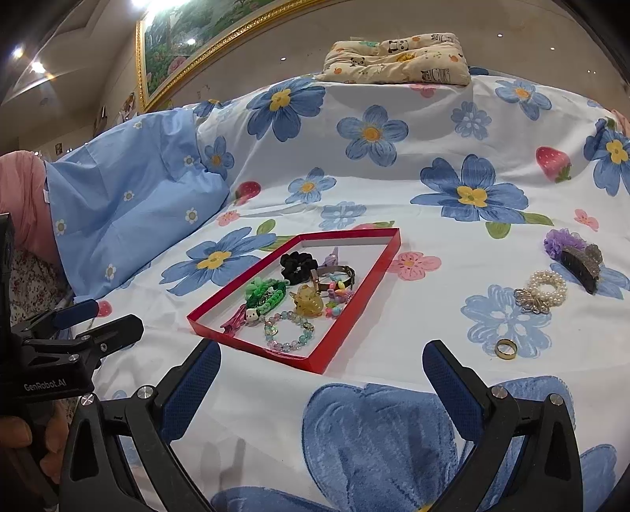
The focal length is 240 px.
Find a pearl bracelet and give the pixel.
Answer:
[547, 286]

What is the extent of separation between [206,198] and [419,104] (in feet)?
2.298

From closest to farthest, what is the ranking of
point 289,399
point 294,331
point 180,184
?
point 289,399 < point 294,331 < point 180,184

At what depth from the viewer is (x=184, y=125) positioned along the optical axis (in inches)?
29.78

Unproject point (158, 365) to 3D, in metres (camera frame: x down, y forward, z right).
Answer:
(0.096, 0.191, -0.163)

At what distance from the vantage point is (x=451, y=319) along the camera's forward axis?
0.217 metres

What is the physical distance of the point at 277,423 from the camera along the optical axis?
0.143m

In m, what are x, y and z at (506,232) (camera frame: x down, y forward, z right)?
(-0.063, 0.317, 0.316)

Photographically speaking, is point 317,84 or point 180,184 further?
point 180,184

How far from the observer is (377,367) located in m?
0.189

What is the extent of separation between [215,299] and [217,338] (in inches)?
3.99

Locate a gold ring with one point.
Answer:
[506, 349]

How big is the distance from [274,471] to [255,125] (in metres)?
0.808

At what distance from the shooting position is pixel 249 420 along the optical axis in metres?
0.148

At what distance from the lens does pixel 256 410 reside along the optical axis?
154 millimetres

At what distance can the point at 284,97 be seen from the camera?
57.5 cm

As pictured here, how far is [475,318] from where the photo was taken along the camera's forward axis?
20.7cm

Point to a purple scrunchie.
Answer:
[560,239]

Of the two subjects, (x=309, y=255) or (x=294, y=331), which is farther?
(x=309, y=255)

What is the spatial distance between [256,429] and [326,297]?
0.191 metres
